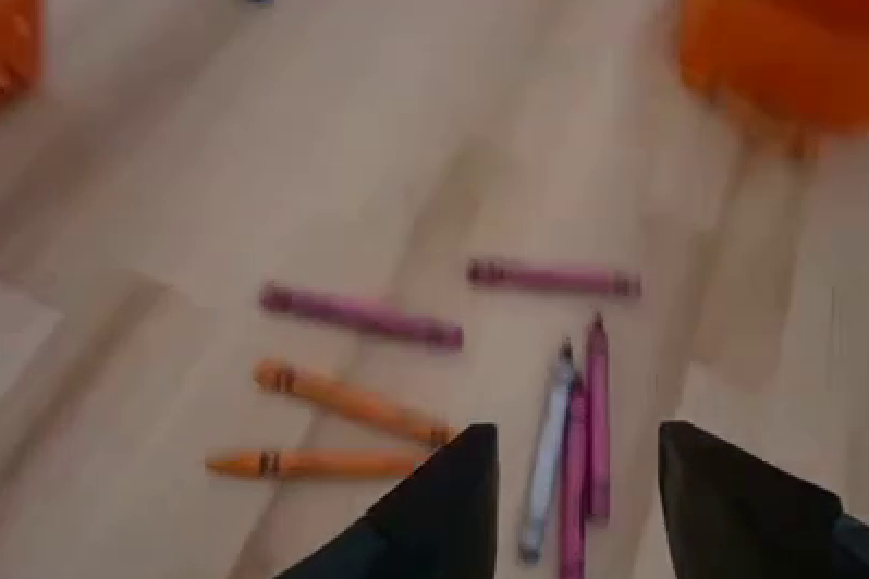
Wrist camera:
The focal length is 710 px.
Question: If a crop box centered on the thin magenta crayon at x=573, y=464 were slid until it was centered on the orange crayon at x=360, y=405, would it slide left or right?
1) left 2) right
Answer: 1) left

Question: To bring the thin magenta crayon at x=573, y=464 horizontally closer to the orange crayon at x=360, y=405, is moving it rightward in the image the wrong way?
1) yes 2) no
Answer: 1) yes

